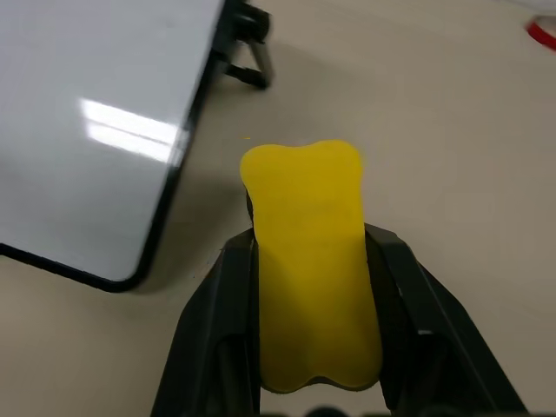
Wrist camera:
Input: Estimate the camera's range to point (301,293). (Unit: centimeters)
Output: 8.2 cm.
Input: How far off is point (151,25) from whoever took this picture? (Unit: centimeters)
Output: 14.8 cm.
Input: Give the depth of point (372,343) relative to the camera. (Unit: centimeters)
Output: 7.5 cm.
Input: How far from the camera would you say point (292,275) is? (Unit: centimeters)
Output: 8.4 cm.
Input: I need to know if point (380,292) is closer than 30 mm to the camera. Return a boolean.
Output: False
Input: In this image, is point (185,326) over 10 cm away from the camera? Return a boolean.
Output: False
